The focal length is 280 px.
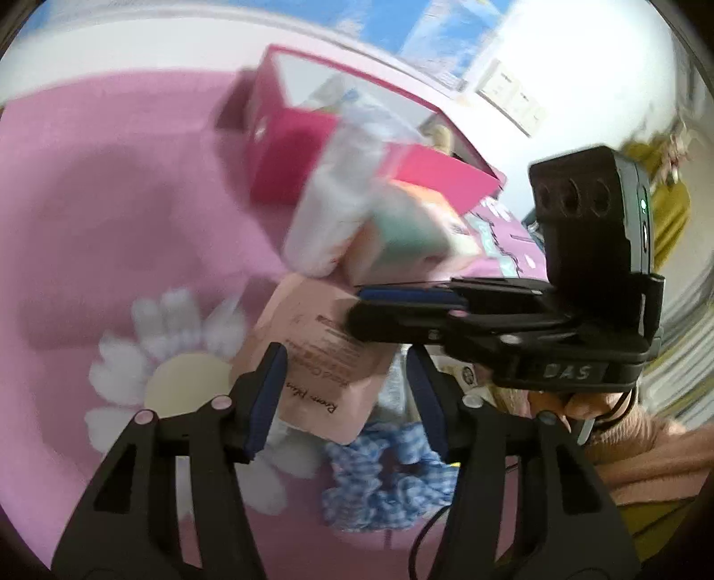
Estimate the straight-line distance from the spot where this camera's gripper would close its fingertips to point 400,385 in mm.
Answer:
60

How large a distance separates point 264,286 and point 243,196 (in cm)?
9.1

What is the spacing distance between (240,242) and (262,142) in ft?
0.261

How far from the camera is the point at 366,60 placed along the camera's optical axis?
0.966 ft

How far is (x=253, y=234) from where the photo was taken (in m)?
0.196

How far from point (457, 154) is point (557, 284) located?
0.992ft

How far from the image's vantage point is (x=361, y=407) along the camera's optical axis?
0.370 feet

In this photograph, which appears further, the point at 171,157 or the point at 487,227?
the point at 487,227

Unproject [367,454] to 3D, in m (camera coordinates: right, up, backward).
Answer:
(0.010, -0.086, -0.115)

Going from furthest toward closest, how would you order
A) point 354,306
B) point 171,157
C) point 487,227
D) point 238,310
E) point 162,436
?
point 487,227 → point 171,157 → point 238,310 → point 354,306 → point 162,436

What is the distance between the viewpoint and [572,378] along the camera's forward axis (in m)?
0.067

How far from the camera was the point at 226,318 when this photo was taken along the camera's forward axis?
0.149 meters

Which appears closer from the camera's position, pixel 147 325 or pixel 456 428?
pixel 456 428

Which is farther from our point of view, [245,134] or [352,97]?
[245,134]

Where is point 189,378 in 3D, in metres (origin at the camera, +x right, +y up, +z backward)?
(-0.082, -0.051, -0.120)

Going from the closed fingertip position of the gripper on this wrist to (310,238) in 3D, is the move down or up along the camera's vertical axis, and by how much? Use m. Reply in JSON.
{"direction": "up", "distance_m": 0.061}

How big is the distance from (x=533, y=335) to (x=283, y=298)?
0.343ft

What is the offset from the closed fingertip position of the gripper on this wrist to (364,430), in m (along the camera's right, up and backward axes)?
(0.010, -0.048, -0.004)

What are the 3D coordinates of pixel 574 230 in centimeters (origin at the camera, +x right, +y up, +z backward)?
(9.9, 2.2, -8.8)

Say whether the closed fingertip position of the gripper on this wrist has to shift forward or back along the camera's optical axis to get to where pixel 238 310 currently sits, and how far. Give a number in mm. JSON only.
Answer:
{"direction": "forward", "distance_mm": 25}

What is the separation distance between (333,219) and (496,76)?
47.6 cm

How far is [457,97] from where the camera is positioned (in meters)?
0.380

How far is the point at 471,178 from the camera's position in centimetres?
26.9

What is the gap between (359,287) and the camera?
205 millimetres

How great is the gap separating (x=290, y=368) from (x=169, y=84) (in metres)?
0.341

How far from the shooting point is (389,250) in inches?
7.02

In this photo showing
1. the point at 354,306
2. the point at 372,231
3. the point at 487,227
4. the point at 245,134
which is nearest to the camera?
the point at 354,306
